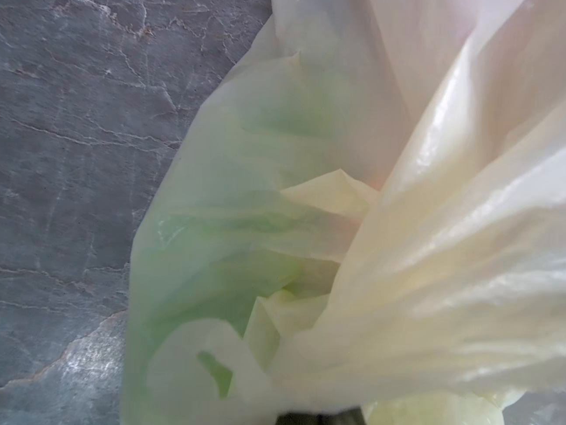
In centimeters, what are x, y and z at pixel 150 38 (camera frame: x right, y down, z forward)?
(-7.1, -8.9, 16.4)

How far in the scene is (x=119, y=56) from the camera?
0.527 ft

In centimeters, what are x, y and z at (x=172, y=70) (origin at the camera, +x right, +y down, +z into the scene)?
(-6.0, -7.4, 16.6)

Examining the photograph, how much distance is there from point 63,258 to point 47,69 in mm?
86

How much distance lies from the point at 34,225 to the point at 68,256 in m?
0.019

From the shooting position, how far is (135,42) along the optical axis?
163 millimetres

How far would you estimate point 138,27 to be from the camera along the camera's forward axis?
16.3cm

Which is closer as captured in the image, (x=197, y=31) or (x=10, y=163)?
(x=10, y=163)

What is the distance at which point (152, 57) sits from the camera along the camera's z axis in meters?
0.164

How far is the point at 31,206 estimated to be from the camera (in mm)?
151

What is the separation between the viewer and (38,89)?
152 millimetres

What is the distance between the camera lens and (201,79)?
0.558 feet

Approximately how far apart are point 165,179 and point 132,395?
0.098m

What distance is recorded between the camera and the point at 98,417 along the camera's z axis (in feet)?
0.506

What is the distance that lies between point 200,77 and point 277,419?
0.524 ft

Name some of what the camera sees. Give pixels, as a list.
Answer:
- bag (492, 212)
